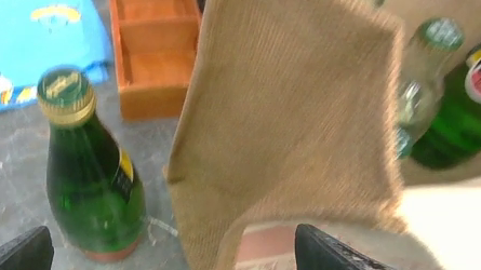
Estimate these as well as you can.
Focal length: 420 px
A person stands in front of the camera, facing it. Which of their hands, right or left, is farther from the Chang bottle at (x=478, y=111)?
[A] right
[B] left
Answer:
A
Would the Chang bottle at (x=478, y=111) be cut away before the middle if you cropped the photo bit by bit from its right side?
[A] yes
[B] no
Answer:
A
